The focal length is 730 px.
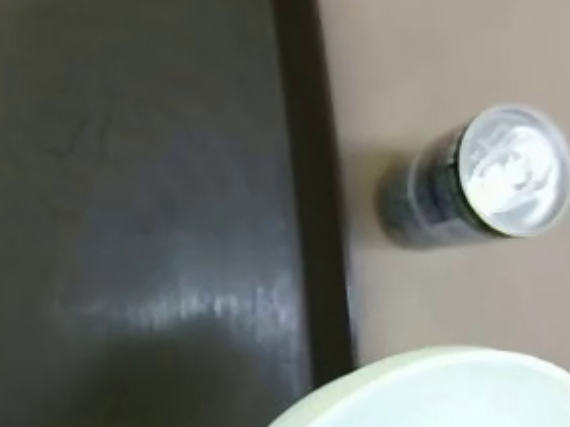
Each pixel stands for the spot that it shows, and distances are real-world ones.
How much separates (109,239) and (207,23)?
0.12 meters

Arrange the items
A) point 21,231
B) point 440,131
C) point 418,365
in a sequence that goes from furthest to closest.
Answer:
point 440,131, point 21,231, point 418,365

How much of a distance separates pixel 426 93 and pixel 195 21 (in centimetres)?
13.9

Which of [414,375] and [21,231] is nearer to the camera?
[414,375]

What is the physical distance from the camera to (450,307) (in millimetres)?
414

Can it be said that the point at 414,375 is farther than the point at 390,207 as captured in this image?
No

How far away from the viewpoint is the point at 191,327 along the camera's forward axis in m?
0.36

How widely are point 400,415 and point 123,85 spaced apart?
25.1 cm

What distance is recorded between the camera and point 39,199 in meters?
0.34

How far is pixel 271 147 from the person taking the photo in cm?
38.1

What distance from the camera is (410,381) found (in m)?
0.16

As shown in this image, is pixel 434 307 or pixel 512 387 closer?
pixel 512 387

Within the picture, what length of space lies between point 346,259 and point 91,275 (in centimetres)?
12.6

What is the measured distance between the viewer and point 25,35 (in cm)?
34.3

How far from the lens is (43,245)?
0.34 m

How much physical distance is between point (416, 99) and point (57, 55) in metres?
0.20

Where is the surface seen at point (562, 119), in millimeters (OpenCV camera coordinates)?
(179, -64, 446)

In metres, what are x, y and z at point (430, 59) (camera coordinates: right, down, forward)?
(0.087, -0.092, 0.421)

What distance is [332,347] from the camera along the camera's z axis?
36.5 cm

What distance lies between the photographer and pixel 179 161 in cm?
36.5

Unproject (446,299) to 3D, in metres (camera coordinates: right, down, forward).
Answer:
(0.094, 0.047, 0.413)

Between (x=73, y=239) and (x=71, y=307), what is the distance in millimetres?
34

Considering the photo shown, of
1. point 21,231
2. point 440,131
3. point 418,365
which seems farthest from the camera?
point 440,131
